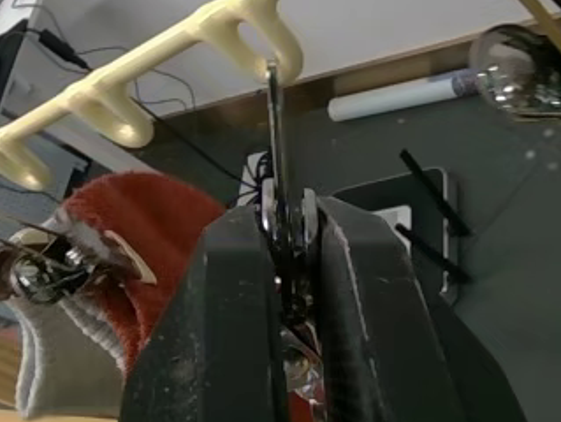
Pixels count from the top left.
**The spot at (394, 329) — depth?
Options: 15.0 centimeters | 7.2 centimeters | 3.4 centimeters**
7.2 centimeters

**please estimate depth for the spot at (268, 312)
Options: 7.2 centimeters | 15.1 centimeters**
7.2 centimeters

**The spot at (174, 324) — depth?
Options: 13.5 centimeters | 7.4 centimeters**
7.4 centimeters

**Depth to the spot at (408, 340), please.
Options: 11.5 centimeters | 7.1 centimeters | 18.6 centimeters | 4.4 centimeters**
7.1 centimeters

**Quick one: the spot at (313, 252) nearer the lens than the spot at (139, 364)?
Options: No | Yes**
No

**Depth estimate for the spot at (354, 248), please.
Options: 1.9 centimeters | 4.0 centimeters | 8.4 centimeters**
8.4 centimeters

**Estimate how far the spot at (174, 324) lies from the spot at (313, 252) in the physical scene.
Options: 2.8 centimeters | 6.5 centimeters | 4.2 centimeters**
2.8 centimeters

